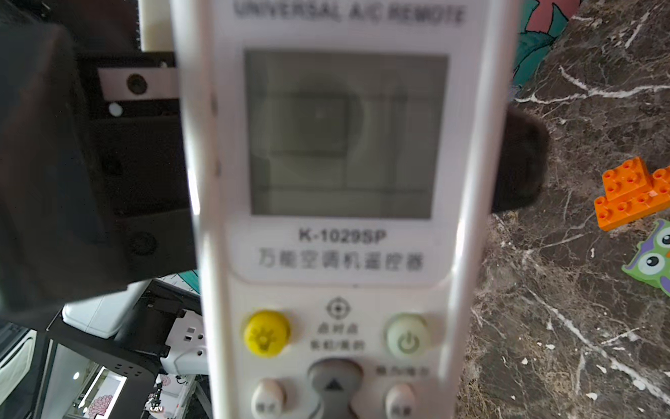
pixel of the orange brick: <638, 196>
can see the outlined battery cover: N.
